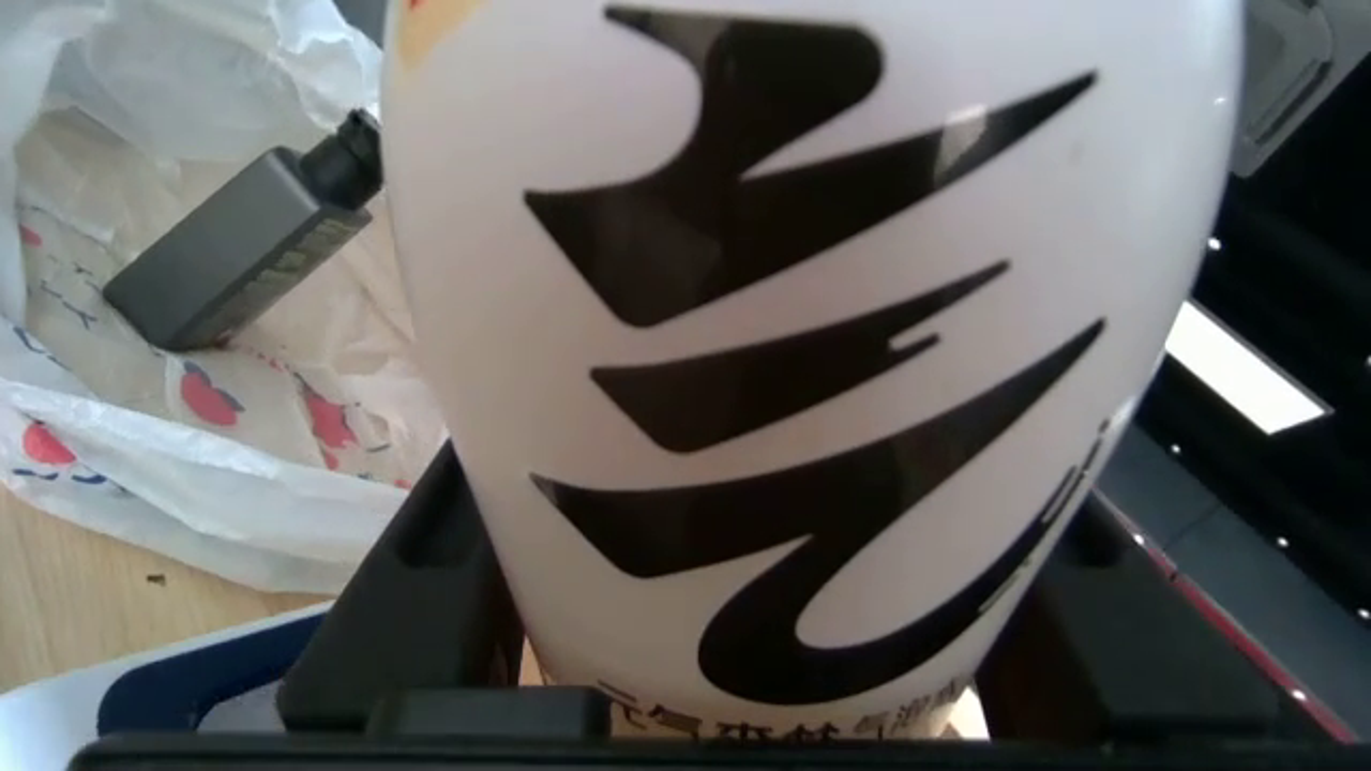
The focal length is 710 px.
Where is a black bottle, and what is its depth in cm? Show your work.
Position in the image: (273, 223)
Endpoints: (222, 189), (299, 281)
Size in pixels = √((299 - 222)² + (281 - 189)²) = 120 px
Physical size ≈ 5.4 cm
Distance from the camera = focal length · physical size / size in pixels = 710 · 5.4 / 120 = 32.0 cm
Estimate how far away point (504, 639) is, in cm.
8.4
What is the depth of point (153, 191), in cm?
36.5
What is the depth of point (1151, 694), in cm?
6.6
